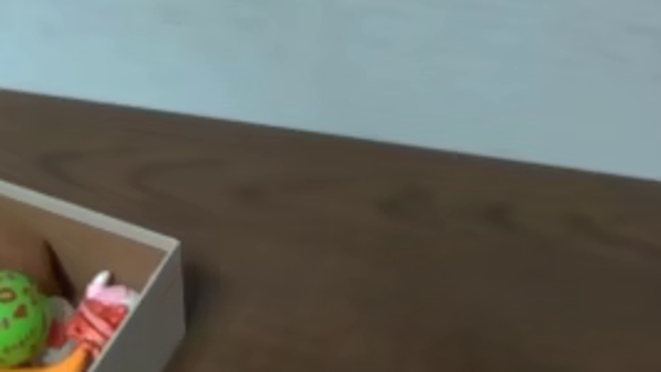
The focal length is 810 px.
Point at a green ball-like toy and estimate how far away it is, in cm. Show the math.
Pixel: (3, 308)
Endpoints: (0, 271), (0, 365)
Apparent span = 365 − 271 = 94 px
Real span ≈ 6.1 cm
Distance = focal length × real span / apparent span = 810 × 6.1 / 94 = 52.6 cm
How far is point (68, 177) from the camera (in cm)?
76.7
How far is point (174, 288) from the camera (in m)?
0.575
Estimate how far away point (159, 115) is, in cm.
83.3
